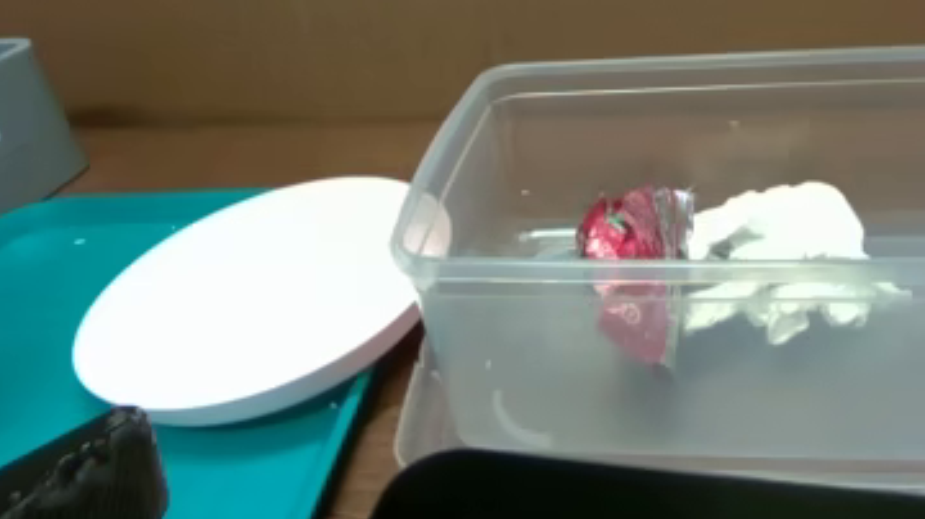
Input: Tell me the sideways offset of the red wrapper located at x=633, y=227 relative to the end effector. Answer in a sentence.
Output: In the left-right direction, the red wrapper located at x=633, y=227 is displaced from the claw by 1.4 in to the right.
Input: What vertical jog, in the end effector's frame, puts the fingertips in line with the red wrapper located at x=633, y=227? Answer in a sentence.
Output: For the arm to point straight at the red wrapper located at x=633, y=227, its up/down shift in the gripper frame is 5.2 in down.
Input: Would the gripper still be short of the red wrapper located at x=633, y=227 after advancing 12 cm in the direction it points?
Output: Yes
